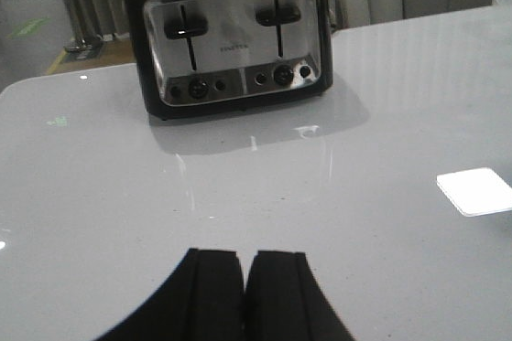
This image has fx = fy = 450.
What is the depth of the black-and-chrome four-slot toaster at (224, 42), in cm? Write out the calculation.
True size ≈ 25.1 cm
Opposite edges: (134, 52), (329, 32)
Apparent size = √((329 − 134)² + (52 − 32)²) = 196 px
Distance = focal length × true size ÷ apparent size = 450 × 25.1 ÷ 196 = 57.6 cm
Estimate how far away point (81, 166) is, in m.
0.547
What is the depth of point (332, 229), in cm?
39.9
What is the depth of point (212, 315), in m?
0.089
